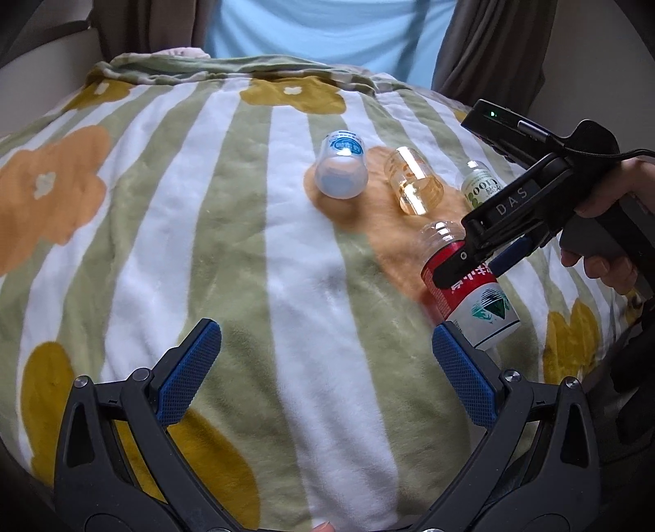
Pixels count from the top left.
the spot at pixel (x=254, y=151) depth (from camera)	0.335m
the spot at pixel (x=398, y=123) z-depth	0.499m
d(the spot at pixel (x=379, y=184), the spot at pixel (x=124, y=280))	0.327m
